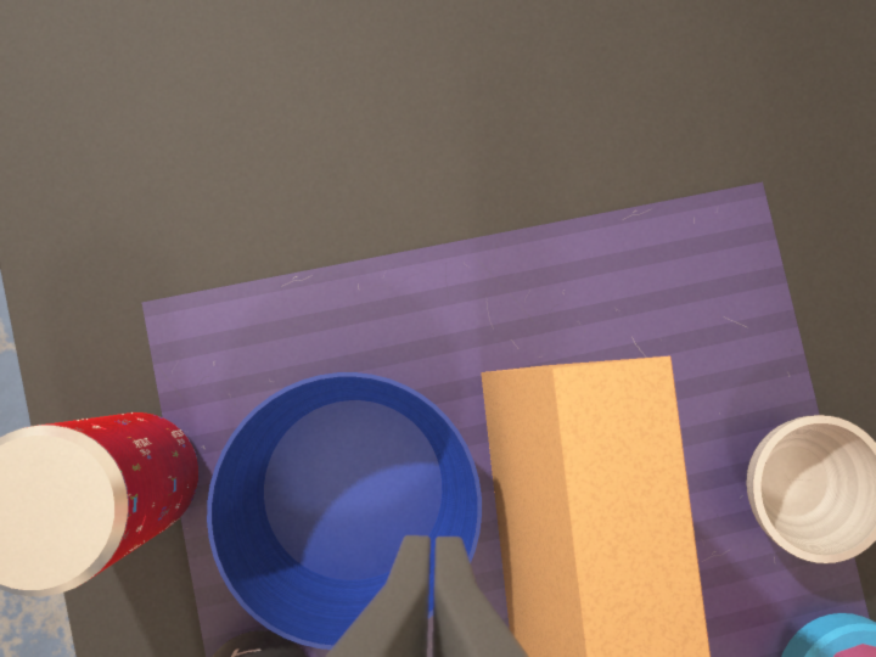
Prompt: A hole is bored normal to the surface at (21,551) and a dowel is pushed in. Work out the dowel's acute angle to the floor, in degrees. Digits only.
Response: 90

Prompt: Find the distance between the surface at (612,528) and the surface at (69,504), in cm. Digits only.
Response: 23

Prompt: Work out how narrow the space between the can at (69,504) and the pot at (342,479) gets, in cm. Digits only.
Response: 2

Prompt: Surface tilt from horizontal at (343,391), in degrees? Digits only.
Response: 70

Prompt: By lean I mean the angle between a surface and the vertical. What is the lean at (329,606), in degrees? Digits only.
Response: 17

